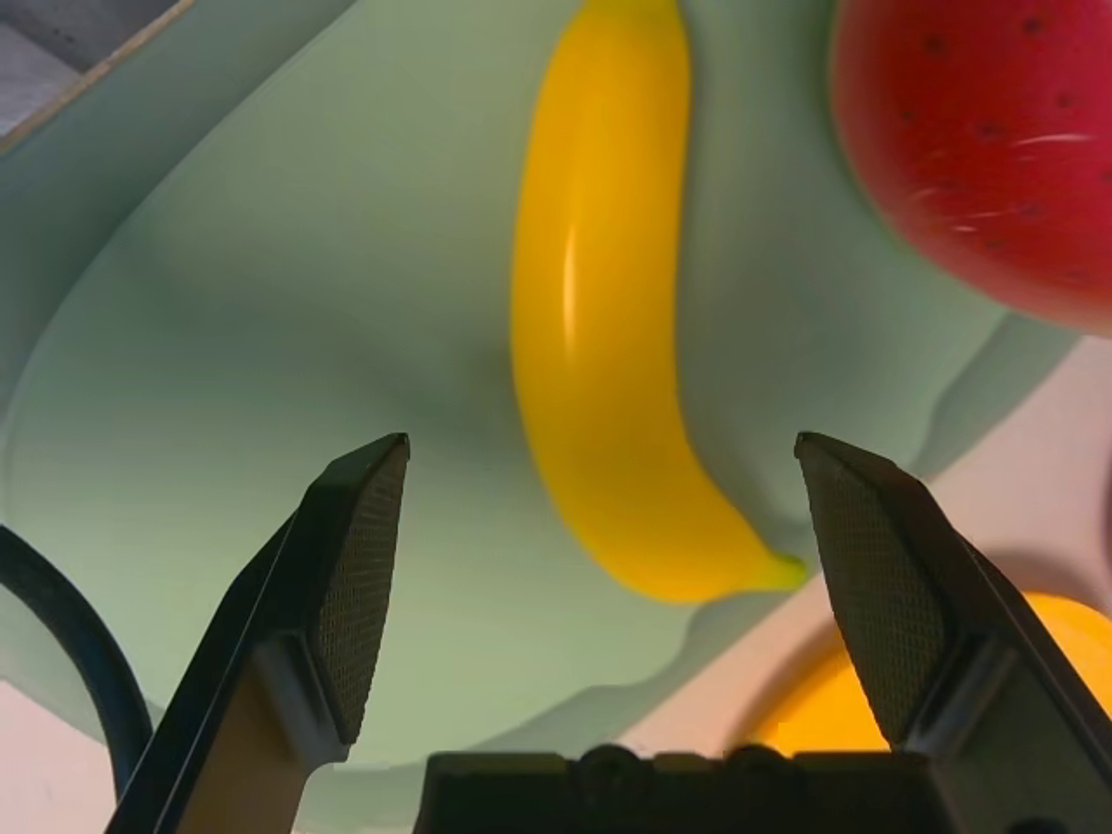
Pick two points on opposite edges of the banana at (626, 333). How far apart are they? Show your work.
Actual size ≈ 14.1 cm
Edges: (562, 37), (686, 602)
Size in pixels = √((686 - 562)² + (602 - 37)²) = 578 px
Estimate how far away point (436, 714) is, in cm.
19.9
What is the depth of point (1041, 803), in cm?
7.0
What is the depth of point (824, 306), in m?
0.183
